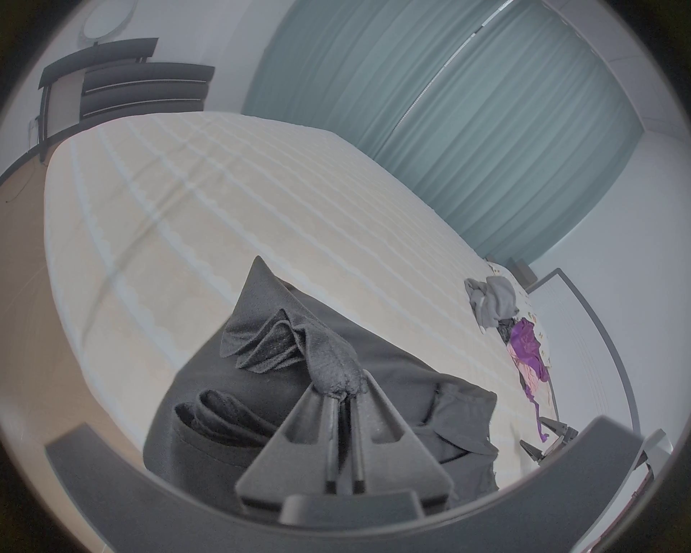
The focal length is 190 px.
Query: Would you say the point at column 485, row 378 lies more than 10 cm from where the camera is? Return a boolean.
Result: true
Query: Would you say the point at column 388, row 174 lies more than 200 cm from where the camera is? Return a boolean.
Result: false
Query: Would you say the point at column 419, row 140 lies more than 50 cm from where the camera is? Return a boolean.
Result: true
